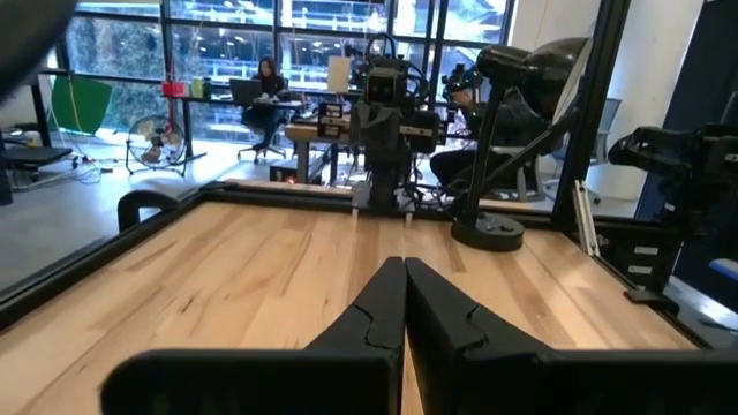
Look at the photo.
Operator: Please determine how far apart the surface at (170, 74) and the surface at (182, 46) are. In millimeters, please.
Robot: approx 337 millimeters
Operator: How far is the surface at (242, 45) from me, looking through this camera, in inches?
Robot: About 161.8 inches.
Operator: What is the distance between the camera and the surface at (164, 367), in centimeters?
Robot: It's roughly 3.5 centimeters from the lens.
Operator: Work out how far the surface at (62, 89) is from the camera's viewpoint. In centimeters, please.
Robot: About 373.0 centimeters.
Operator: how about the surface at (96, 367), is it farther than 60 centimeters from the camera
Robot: no
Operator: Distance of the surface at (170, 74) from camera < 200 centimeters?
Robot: no
